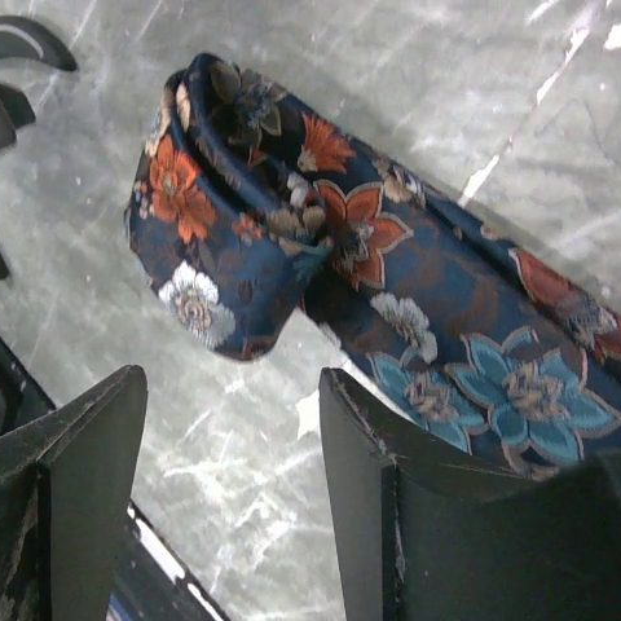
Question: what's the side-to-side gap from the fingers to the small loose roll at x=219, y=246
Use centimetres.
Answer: left by 0.4 centimeters

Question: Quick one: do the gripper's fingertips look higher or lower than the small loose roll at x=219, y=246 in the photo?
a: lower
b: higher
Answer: a

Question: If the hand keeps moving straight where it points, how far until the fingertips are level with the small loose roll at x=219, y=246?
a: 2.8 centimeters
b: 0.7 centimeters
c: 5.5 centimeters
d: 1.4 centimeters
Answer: a

